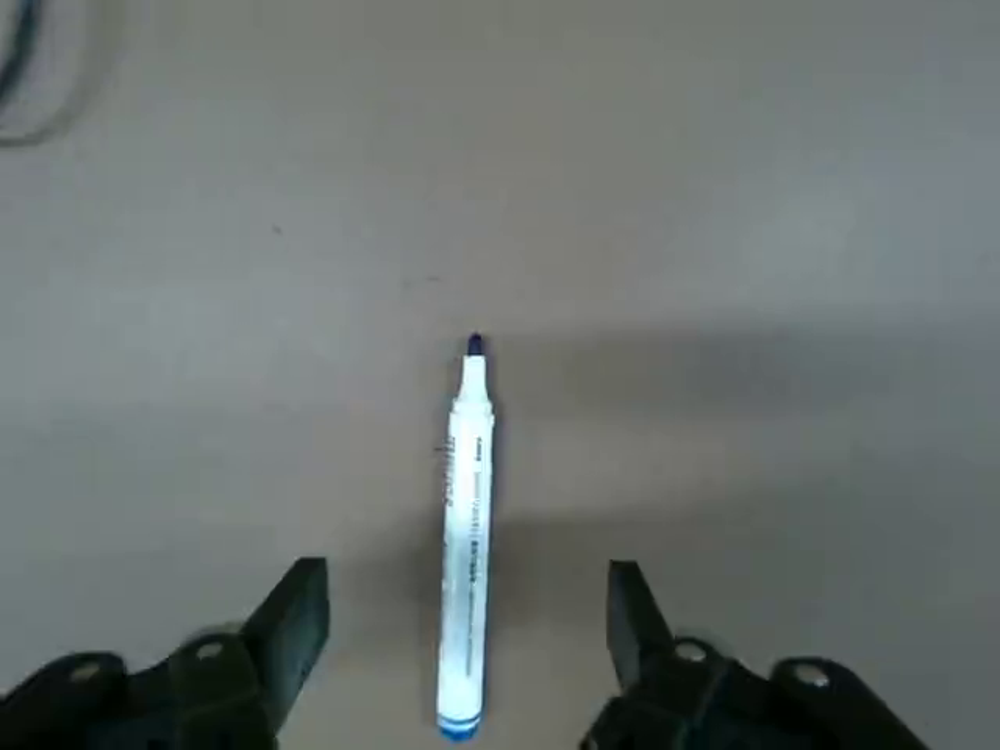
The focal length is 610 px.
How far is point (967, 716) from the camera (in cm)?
21.2
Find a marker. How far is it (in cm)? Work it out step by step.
Position in the image: (471, 425)
Edge pixels: (444, 536), (488, 538)
Size in the image = sqrt((488 - 444)**2 + (538 - 536)**2) = 44 px
Real size ~ 1.4 cm
Depth = focal length * real size / size in the image = 610 * 1.4 / 44 = 19.4 cm
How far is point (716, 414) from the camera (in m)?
0.21
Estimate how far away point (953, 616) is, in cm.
21.0
